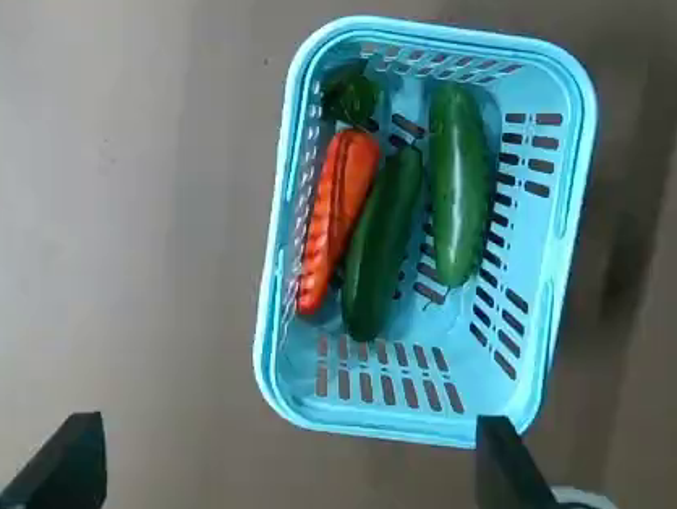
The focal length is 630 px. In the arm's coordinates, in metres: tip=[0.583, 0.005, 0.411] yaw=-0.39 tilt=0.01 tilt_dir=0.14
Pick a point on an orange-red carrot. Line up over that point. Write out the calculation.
Orange-red carrot: pixel (332, 213)
Where the gripper would land: (317, 215)
Offset right in the picture ≈ 0.012 m
Offset up in the picture ≈ 0.002 m
Picture right, in the arm's axes = (cos(yaw), sin(yaw)) = (cos(-0.39), sin(-0.39)) = (0.925, -0.380)
Picture up, in the arm's axes = (-sin(yaw), cos(yaw)) = (0.380, 0.925)
Move = offset right · picture right + offset up · picture up = 0.012 · (0.925, -0.380) + 0.002 · (0.380, 0.925) = (0.012, -0.003) m
Target = tip + move = (0.583, 0.005) + (0.012, -0.003) = (0.595, 0.002) m
Distance to move = √(0.012² + (-0.003)²) = 0.012 m
Lined up before the move (within 0.02 m)? 0.012 < 0.02, so yes
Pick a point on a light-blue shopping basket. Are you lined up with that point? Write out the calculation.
Light-blue shopping basket: pixel (391, 383)
Where the gripper would land: (317, 215)
Offset right in the picture ≈ 0.057 m
Offset up in the picture ≈ -0.125 m
Picture right, in the arm's axes = (cos(yaw), sin(yaw)) = (cos(-0.39), sin(-0.39)) = (0.925, -0.380)
Picture up, in the arm's axes = (-sin(yaw), cos(yaw)) = (0.380, 0.925)
Move = offset right · picture right + offset up · picture up = 0.057 · (0.925, -0.380) + (-0.125) · (0.380, 0.925) = (0.005, -0.137) m
Target = tip + move = (0.583, 0.005) + (0.005, -0.137) = (0.588, -0.132) m
Distance to move = √(0.005² + (-0.137)²) = 0.137 m
Lined up (within 0.02 m)? 0.137 ≥ 0.02, so no
